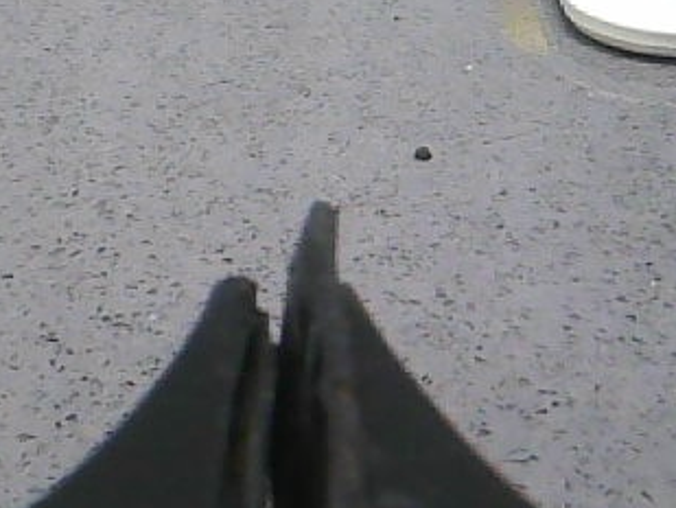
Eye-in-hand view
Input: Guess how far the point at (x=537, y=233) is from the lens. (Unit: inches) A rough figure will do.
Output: Around 12 in.
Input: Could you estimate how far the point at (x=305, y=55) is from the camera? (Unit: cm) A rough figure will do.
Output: Around 40 cm.
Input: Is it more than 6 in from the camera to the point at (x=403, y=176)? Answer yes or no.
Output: Yes.
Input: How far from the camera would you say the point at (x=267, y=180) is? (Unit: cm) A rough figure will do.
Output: Around 31 cm.
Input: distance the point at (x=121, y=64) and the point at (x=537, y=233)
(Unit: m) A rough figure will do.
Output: Around 0.16 m.
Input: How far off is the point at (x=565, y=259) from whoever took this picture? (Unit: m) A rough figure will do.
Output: Around 0.29 m.
